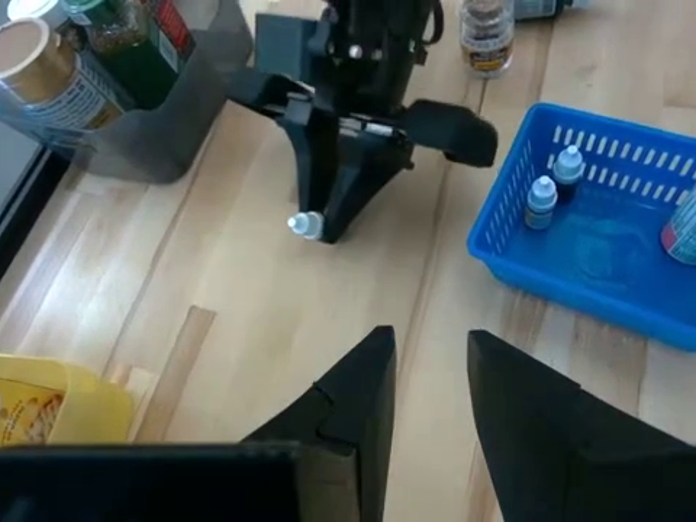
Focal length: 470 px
camera proximity the point at (273, 63) vs the point at (318, 364):
The point at (273, 63).
range to the point at (253, 132):
415 millimetres.
camera range to the point at (400, 338):
308 millimetres.
range delta the point at (138, 39) minus the point at (409, 112):
109 millimetres.
estimated 3D distance, the point at (28, 413) to the point at (253, 132):
260 millimetres.
